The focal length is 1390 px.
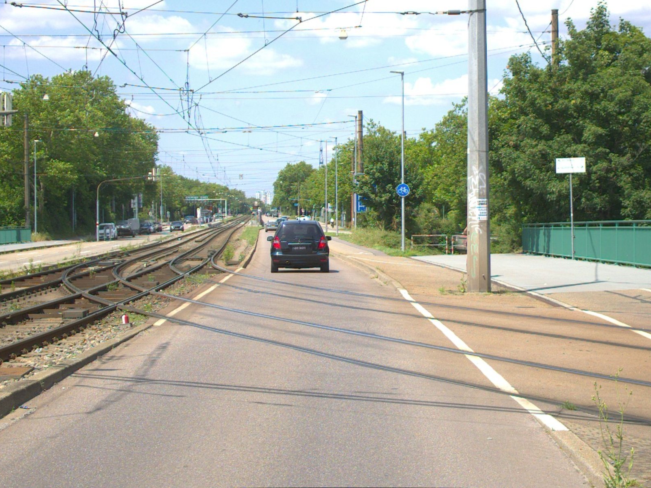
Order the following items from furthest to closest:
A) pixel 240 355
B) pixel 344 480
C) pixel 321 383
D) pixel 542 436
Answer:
pixel 240 355
pixel 321 383
pixel 542 436
pixel 344 480

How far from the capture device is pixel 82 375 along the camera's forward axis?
13724 millimetres

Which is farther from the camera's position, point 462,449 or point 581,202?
point 581,202

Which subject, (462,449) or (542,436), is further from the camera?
(542,436)

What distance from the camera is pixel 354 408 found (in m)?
11.4

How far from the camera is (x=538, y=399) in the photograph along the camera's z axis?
12.2 metres

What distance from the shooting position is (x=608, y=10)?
60.6 metres

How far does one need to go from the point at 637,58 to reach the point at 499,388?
1729 inches

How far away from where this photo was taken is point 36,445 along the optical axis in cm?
945

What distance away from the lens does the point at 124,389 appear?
12.6m

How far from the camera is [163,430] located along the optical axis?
10.1 metres

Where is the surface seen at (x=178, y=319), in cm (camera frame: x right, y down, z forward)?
(-227, 116, 2147)

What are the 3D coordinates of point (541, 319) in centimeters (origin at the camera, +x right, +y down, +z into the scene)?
(322, 112, 2078)

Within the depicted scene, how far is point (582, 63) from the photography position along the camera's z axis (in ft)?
181

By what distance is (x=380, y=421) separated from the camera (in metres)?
10.7

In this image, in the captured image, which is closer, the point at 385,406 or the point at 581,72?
the point at 385,406

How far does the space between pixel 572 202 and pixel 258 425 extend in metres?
46.5

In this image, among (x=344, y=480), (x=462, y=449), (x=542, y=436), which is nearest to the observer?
(x=344, y=480)

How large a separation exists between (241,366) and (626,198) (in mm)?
41828

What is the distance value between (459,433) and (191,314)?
12.9m

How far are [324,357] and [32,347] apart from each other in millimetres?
4408

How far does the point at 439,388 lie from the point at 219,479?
4.83 meters

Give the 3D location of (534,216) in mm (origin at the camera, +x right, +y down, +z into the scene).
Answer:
(9860, -1277, 65835)
